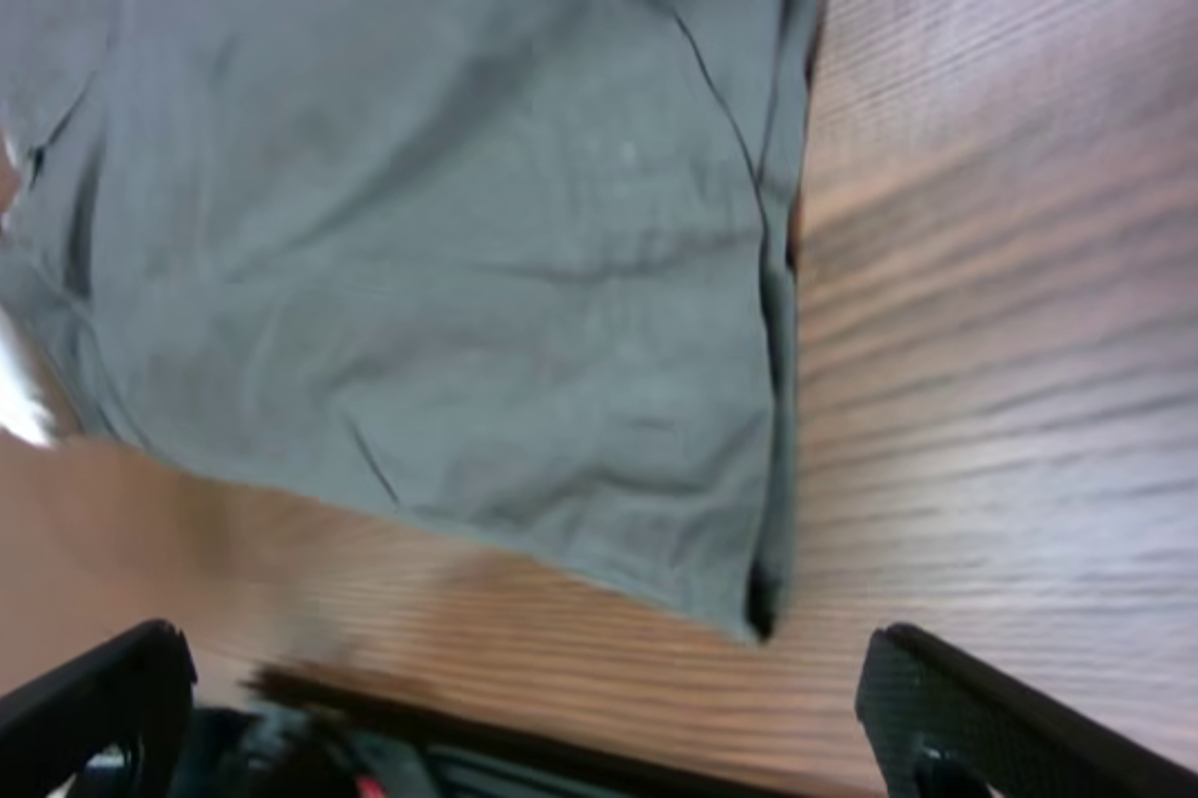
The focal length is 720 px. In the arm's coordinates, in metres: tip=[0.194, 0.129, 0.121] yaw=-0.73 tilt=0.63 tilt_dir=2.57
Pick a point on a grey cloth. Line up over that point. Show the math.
Grey cloth: at (387, 284)
Spot straight below the gripper: (829, 325)
Gap right in the picture ~ -0.169 m
Gap up in the picture ~ -0.029 m (measured parallel to the ground, though from here the point appears above the landing spot)
Picture right, in the arm's axes = (cos(yaw), sin(yaw)) = (cos(-0.73), sin(-0.73)) = (0.745, -0.667)
Picture up, in the arm's axes = (-sin(yaw), cos(yaw)) = (0.667, 0.745)
Move = gap right * picture right + gap up * picture up = -0.169 * (0.745, -0.667) + (-0.029) * (0.667, 0.745) = (-0.145, 0.091) m
Target = tip + move = (0.194, 0.129) + (-0.145, 0.091) = (0.049, 0.220) m
Length of the move = sqrt((-0.145)**2 + 0.091**2) = 0.171 m
Lined up to begin with (within 0.02 m)? 0.171 >= 0.02, so no
